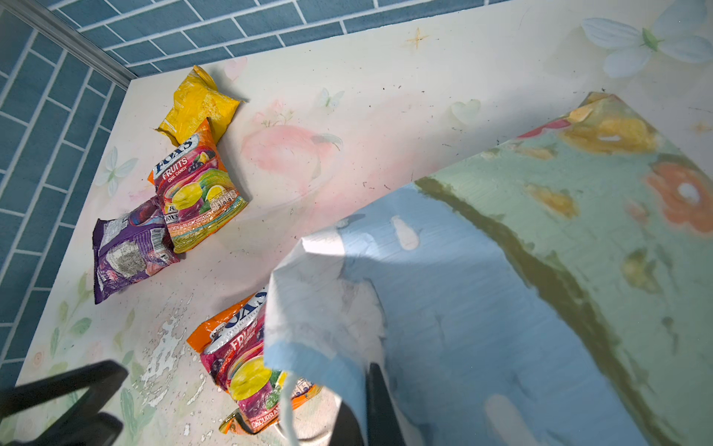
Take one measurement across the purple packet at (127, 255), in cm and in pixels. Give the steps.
Real size ~ 10.7 cm
Edge pixels: (113, 219), (138, 281)
Apparent size = sqrt((138 - 113)**2 + (281 - 219)**2) = 67 px
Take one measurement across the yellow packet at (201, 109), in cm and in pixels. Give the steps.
Real size ~ 11.8 cm
Edge pixels: (175, 146), (217, 88)
Apparent size = sqrt((217 - 175)**2 + (146 - 88)**2) = 72 px
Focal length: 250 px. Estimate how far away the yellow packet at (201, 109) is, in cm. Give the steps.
Distance = focal length * real size / apparent size = 250 * 11.8 / 72 = 41.0 cm
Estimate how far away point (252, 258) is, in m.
0.352
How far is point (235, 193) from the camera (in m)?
0.354
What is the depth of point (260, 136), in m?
0.405
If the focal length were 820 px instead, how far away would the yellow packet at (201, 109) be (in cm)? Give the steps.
Distance = focal length * real size / apparent size = 820 * 11.8 / 72 = 134.4 cm
